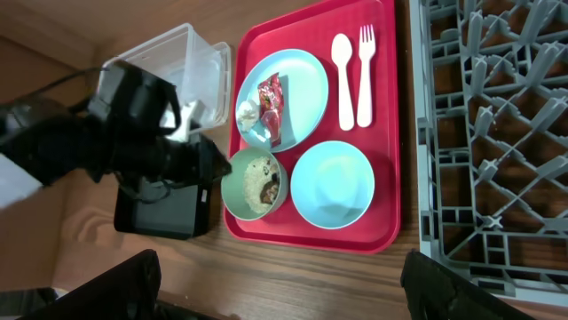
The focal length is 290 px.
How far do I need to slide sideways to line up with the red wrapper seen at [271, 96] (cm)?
Left by 2.1cm
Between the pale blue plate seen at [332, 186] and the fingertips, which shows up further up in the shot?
The pale blue plate seen at [332, 186]
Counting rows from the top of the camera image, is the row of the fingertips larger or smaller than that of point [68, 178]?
Larger
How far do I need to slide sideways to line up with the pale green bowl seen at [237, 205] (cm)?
Left by 7.8cm
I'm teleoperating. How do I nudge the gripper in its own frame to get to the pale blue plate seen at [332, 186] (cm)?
Right by 7.5cm, down by 14.5cm, forward by 30.6cm
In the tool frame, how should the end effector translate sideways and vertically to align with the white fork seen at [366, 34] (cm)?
Right by 12.8cm, up by 6.3cm
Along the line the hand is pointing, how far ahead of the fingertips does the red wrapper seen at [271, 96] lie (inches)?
17.4in
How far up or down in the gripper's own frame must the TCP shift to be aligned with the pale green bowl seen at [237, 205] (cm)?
Down by 20.9cm
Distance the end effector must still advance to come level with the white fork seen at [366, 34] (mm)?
412mm
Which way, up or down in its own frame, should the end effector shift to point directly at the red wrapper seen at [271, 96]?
Down
